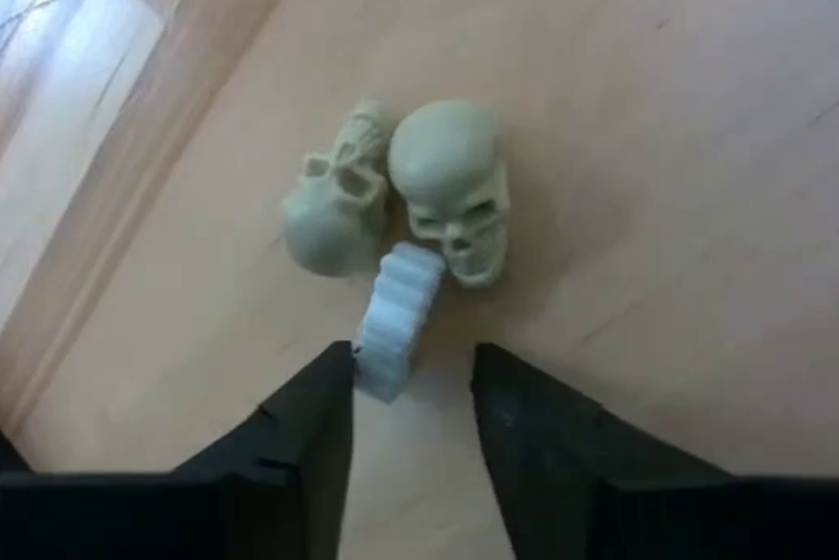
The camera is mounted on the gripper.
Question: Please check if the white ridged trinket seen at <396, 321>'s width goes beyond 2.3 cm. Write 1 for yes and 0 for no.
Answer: 0

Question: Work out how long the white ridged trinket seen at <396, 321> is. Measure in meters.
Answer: 0.032 m end to end.

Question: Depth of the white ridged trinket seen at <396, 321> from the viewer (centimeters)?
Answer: Around 10.0 cm.

